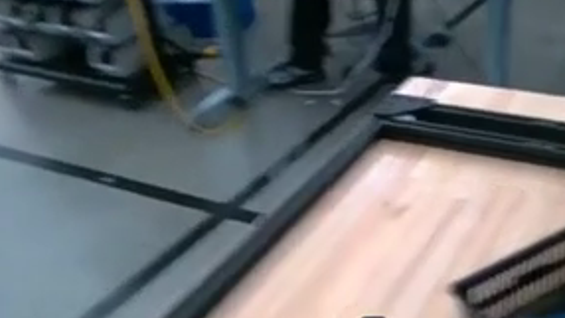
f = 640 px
Operator: If I'm looking through this camera, how far away is point (95, 279)? Report lengths in feet.
Robot: Roughly 7.0 feet.
Operator: How far from the camera would you say point (147, 74) is? Report lengths in feet.
Robot: Roughly 11.1 feet.
Operator: Quick one: point (356, 291) nearer the lens than point (135, 238)? (Y/N)
Robot: Y.
Operator: I'd like the distance from the camera to point (30, 153). Report lengths in feet.
Robot: Roughly 9.8 feet.
Operator: Determine whether point (153, 269) is located at a distance greater than 15 feet from the camera. (Y/N)
Robot: N.
Operator: How far does point (131, 24) lie from the point of view of this shot? Report lengths in feet.
Robot: Roughly 10.8 feet.
Operator: How far is point (30, 153) from point (147, 74)? Report lengths in feet.
Robot: Roughly 2.3 feet.
Operator: How far is point (131, 24) located from point (95, 279)? Report lengths in feet.
Robot: Roughly 5.1 feet.
